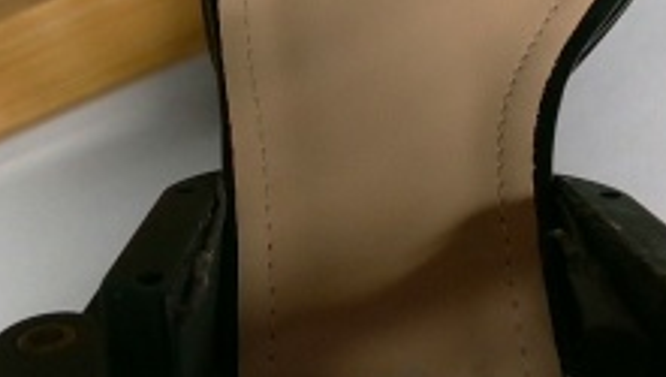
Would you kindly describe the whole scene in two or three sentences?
A beige, leather-like piece with stitched sides and dark edges fills the middle of the view, and a shadow falls across its lower part. Black gripper parts are on either side of it. Behind it are a pale grey surface and, at the upper left, a yellowish-brown strip that looks like wood.
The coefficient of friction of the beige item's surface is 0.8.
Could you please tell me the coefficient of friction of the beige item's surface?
The coefficient of friction of the beige item's surface is 0.8.
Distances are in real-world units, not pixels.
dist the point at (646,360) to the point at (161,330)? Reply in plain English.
Straight line: 5.4 cm.
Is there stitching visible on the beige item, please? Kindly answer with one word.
Yes
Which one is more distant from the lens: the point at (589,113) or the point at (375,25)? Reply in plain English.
The point at (589,113) is the more distant one.
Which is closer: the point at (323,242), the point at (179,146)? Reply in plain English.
The point at (323,242), by the look of it.
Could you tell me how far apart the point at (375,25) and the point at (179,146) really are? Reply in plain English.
About 6.5 cm apart.
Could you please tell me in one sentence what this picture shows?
It is a close view of a smooth beige item with a dark edge and a line of stitching along each side, sitting between two black gripper fingers.
